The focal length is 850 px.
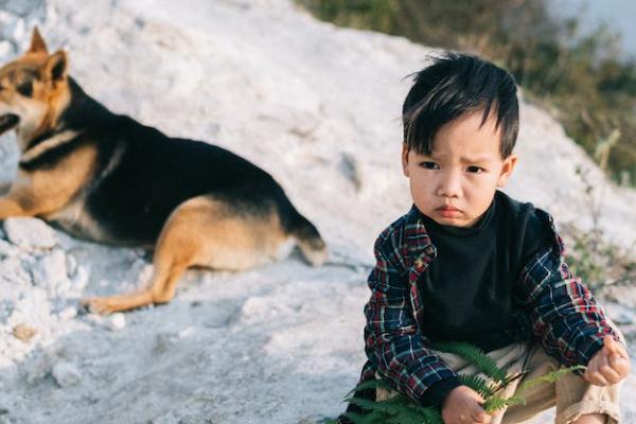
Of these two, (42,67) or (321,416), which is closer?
(321,416)

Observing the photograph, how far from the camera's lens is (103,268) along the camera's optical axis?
507 centimetres

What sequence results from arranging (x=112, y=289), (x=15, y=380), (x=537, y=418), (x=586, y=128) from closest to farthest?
(x=537, y=418)
(x=15, y=380)
(x=112, y=289)
(x=586, y=128)

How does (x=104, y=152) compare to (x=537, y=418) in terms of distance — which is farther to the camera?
(x=104, y=152)

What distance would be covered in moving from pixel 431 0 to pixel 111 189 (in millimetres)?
7336

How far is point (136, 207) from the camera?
523 cm

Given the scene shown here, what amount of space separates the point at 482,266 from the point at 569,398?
0.46 meters

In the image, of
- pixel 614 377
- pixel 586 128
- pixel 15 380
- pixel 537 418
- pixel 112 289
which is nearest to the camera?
pixel 614 377

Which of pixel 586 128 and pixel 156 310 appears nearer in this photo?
pixel 156 310

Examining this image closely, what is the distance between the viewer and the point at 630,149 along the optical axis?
8.97 meters

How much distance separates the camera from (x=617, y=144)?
29.7 feet

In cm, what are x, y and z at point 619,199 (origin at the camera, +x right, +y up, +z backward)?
(255, 10, -722)

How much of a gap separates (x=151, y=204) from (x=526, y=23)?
7403 millimetres

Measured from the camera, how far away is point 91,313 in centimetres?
457

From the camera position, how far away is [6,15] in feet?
21.3

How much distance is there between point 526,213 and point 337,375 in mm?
1281

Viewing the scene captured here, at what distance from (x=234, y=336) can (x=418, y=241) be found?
5.68 feet

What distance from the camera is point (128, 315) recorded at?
4633 mm

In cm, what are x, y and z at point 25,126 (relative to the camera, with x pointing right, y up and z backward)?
(-184, 54, -537)

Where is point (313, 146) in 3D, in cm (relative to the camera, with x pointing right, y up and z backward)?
(-3, 47, -616)

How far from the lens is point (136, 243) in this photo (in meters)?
5.18

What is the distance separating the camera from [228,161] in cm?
527

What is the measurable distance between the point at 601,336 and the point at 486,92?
0.76m
